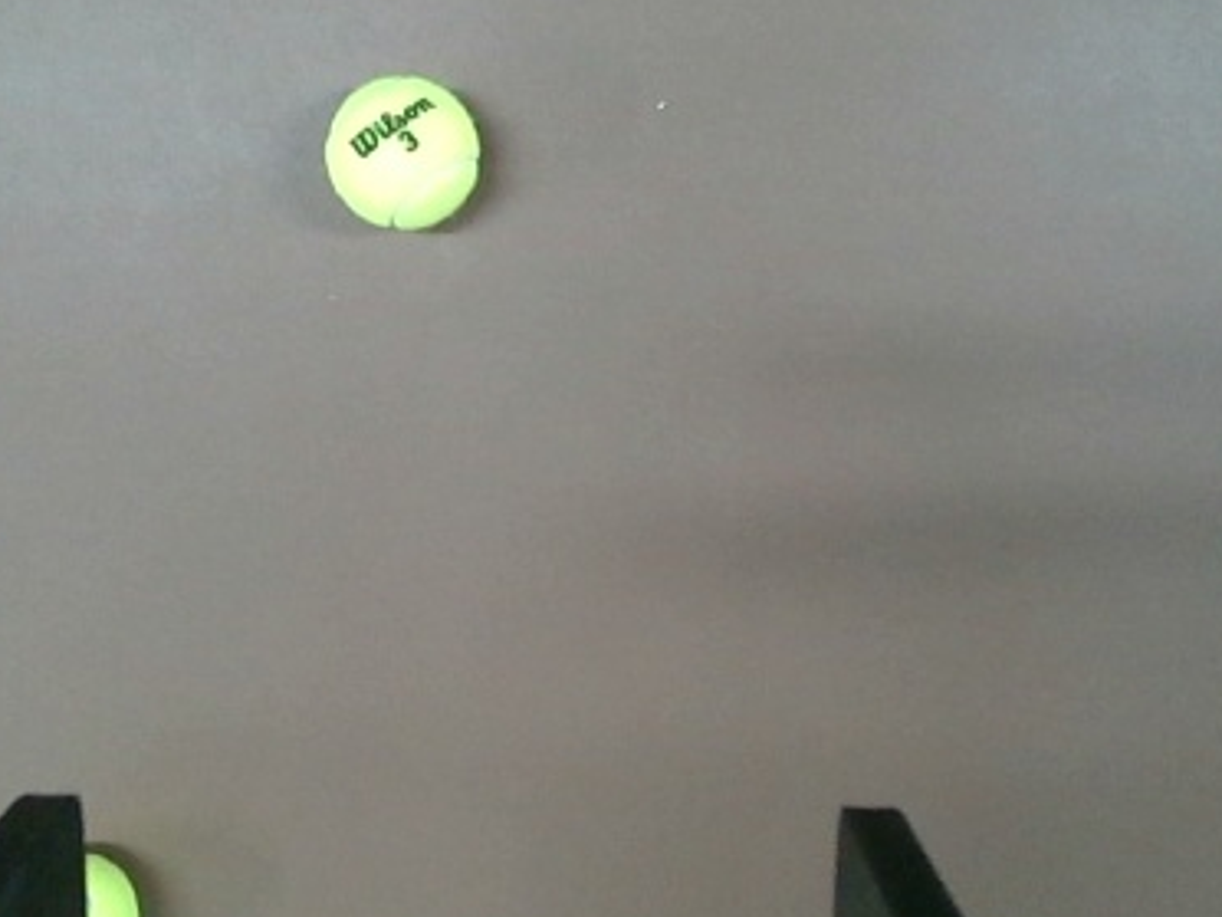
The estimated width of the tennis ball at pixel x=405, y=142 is 6.6 cm.
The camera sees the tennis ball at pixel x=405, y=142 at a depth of 54.9 cm.
